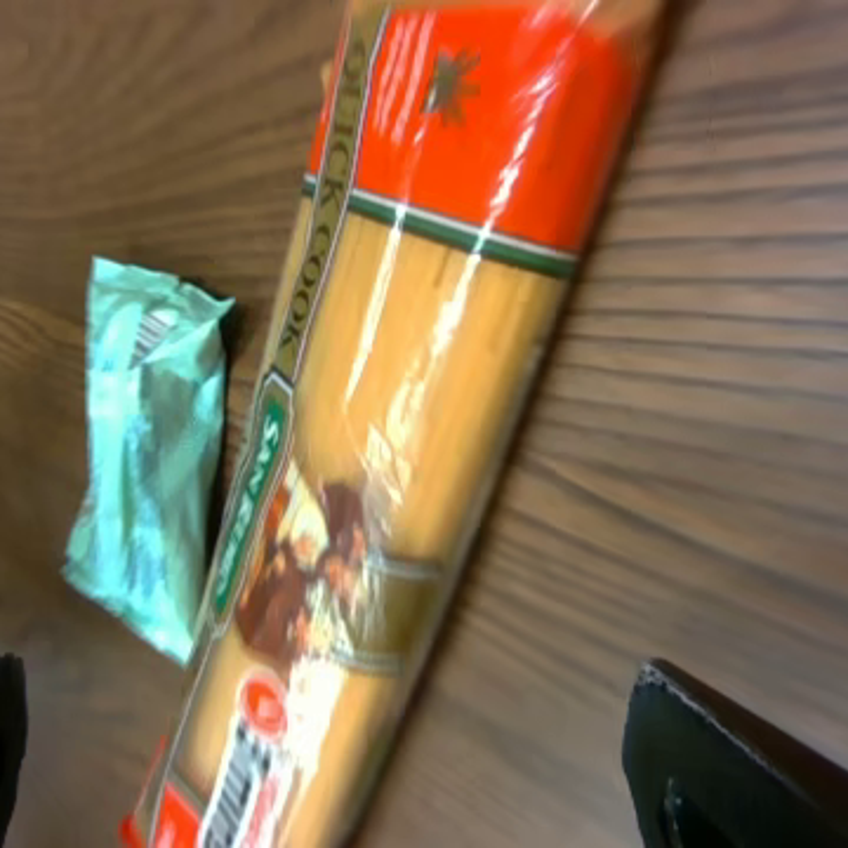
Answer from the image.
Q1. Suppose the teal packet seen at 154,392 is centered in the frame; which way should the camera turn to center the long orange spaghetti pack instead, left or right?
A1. Right.

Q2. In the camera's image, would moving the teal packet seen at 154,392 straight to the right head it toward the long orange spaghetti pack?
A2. Yes.

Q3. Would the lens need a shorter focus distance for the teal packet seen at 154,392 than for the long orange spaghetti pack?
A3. No.

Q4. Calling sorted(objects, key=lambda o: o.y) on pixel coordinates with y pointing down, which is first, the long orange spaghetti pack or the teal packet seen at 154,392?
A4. The long orange spaghetti pack.

